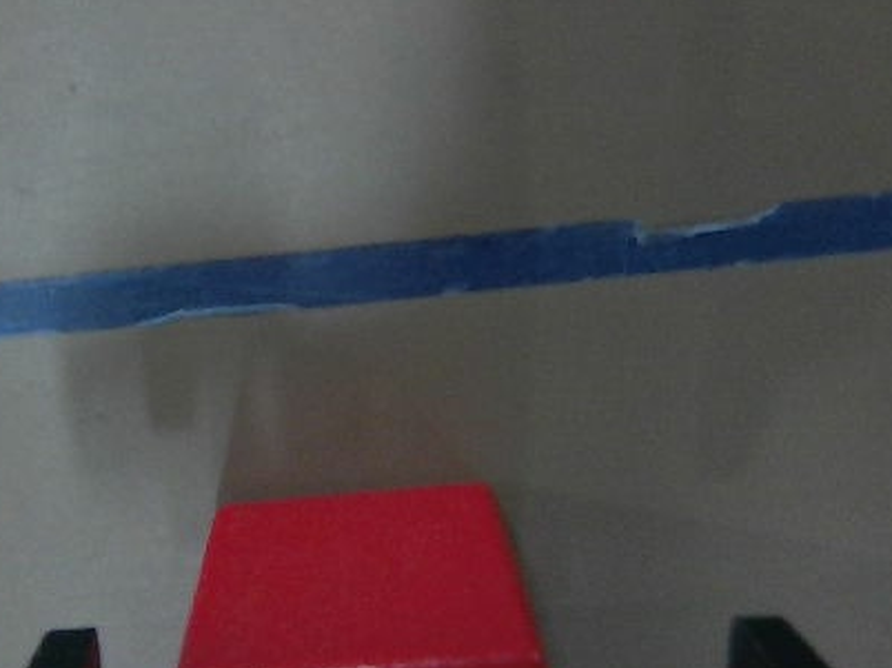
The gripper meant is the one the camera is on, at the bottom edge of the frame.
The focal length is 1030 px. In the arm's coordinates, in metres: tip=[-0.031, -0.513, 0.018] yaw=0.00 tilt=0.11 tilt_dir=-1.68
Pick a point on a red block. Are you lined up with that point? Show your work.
Red block: at (362, 660)
Spot straight below the gripper: (407, 646)
Error right in the picture ~ -0.007 m
Error up in the picture ~ 0.010 m
Picture right, in the arm's axes = (cos(yaw), sin(yaw)) = (cos(0.00), sin(0.00)) = (1.000, 0.000)
Picture up, in the arm's axes = (-sin(yaw), cos(yaw)) = (0.000, 1.000)
Move = error right * picture right + error up * picture up = -0.007 * (1.000, 0.000) + 0.010 * (0.000, 1.000) = (-0.007, 0.010) m
New position = tip + move = (-0.031, -0.513) + (-0.007, 0.010) = (-0.038, -0.503) m
Length of the move = sqrt((-0.007)**2 + 0.010**2) = 0.012 m
Lined up (within 0.02 m)? 0.012 < 0.02, so yes
